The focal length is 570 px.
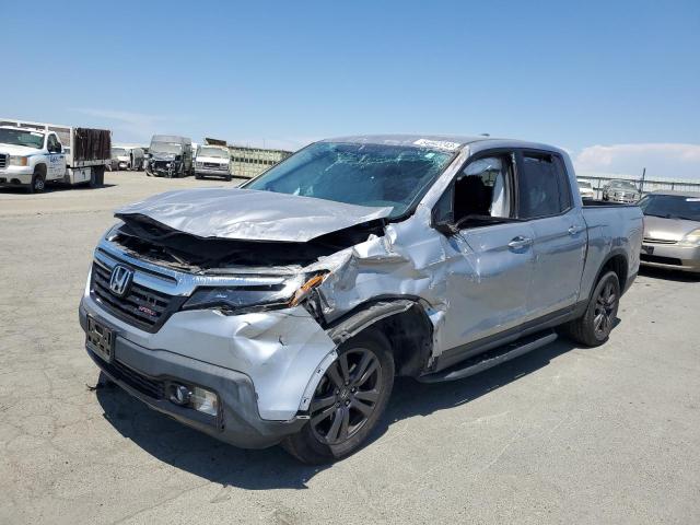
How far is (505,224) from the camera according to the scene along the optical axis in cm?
425

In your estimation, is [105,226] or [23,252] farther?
[105,226]

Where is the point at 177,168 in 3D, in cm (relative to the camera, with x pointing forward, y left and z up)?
(3444, 1035, 562)

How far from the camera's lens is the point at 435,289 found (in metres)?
3.57

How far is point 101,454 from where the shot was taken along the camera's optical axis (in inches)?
126

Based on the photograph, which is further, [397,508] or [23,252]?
[23,252]

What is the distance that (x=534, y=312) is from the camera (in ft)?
15.1

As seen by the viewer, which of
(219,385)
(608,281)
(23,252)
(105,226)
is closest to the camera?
(219,385)

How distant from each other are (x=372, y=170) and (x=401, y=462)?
2.03 meters

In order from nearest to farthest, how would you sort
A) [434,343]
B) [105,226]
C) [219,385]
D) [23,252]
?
[219,385], [434,343], [23,252], [105,226]

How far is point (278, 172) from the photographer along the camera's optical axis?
4.83 m

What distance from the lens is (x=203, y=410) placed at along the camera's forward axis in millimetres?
2842

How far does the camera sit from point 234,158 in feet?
124

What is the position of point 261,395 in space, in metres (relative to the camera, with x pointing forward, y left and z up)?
(2.73, 0.42, -0.63)

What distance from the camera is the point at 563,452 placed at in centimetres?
366

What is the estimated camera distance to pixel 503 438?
378 centimetres

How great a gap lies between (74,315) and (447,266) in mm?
3810

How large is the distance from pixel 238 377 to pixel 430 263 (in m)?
1.42

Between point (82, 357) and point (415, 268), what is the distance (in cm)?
281

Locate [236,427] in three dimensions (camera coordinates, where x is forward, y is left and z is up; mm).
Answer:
(2760, 545, -792)

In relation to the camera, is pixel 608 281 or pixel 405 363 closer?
pixel 405 363

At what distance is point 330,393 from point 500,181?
7.63 ft

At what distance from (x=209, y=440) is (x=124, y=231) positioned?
1385mm
